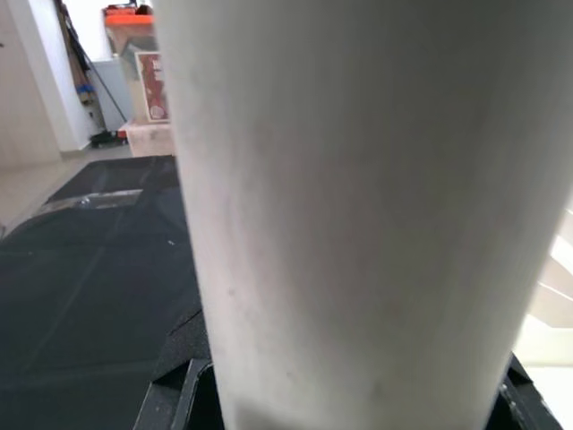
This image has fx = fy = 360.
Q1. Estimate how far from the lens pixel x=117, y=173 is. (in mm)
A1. 702 millimeters

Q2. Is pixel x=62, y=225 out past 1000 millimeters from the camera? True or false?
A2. False

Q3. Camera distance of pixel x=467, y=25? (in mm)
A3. 37 millimeters

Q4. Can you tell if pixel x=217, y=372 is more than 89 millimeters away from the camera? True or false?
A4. False

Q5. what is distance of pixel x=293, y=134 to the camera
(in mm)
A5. 43 millimeters

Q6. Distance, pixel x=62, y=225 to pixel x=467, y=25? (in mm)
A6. 595 millimeters

